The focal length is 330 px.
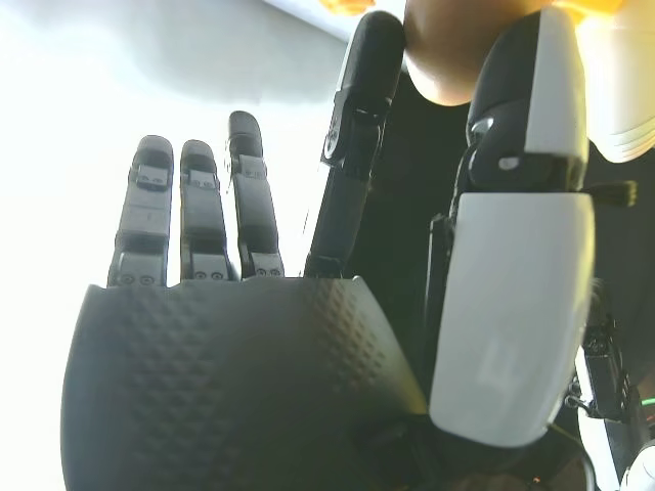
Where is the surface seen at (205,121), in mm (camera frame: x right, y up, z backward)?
(-132, 140, -336)

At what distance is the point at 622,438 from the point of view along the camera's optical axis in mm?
239

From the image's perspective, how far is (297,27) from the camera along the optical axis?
37.0 centimetres

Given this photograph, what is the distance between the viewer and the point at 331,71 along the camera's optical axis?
428mm

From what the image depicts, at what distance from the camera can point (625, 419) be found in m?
0.240

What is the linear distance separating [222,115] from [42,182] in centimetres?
17.6

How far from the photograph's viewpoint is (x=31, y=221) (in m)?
0.264

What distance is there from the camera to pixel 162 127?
0.310 meters

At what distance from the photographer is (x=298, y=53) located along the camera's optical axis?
38.4 cm

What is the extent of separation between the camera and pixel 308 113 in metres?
0.427

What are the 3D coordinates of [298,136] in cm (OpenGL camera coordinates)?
(-4.3, 15.6, -42.7)

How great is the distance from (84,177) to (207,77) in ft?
0.498

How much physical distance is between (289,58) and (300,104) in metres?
0.054

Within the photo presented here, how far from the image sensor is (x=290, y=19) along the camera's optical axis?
360 mm

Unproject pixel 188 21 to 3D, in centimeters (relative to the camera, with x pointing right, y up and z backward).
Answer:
(-13.3, 21.8, -29.3)

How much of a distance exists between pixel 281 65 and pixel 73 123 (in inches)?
8.89
